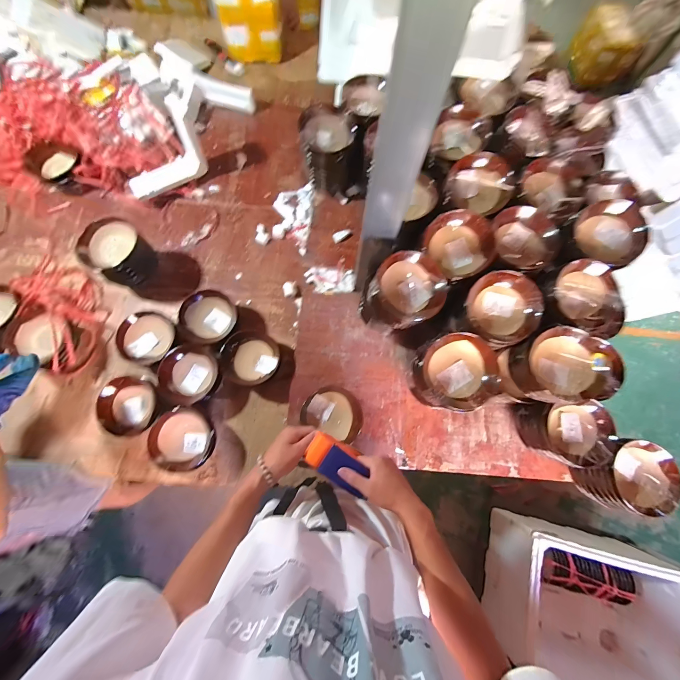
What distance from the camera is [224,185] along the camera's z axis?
1049mm

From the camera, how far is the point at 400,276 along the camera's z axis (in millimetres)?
657

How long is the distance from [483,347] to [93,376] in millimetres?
1131

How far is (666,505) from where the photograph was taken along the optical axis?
648 millimetres

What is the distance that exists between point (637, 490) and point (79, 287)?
163.2 centimetres

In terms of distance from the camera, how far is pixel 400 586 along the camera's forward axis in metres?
0.356

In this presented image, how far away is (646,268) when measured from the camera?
159.6cm

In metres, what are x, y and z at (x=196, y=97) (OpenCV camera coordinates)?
(-0.546, -0.923, 1.100)

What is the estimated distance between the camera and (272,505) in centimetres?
61.1

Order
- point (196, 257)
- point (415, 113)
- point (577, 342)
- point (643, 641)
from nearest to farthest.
point (415, 113) < point (577, 342) < point (196, 257) < point (643, 641)

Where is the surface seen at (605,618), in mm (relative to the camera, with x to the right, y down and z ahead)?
(1105, 1158, 1201)

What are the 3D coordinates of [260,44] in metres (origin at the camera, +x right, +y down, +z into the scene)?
(-0.315, -1.168, 1.140)

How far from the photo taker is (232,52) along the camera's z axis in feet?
3.811

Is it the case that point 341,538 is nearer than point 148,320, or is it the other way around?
point 341,538

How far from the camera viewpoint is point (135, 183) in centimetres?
97.3

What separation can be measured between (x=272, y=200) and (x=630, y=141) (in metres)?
1.888

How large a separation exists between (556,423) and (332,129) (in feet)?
3.297

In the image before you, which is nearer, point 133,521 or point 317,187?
point 317,187

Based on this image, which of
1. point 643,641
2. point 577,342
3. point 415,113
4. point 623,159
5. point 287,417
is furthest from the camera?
point 623,159

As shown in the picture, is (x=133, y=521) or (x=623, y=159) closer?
(x=133, y=521)

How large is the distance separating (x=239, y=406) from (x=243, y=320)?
256 millimetres

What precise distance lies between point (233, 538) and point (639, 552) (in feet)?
5.345

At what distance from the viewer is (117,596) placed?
13.99 inches
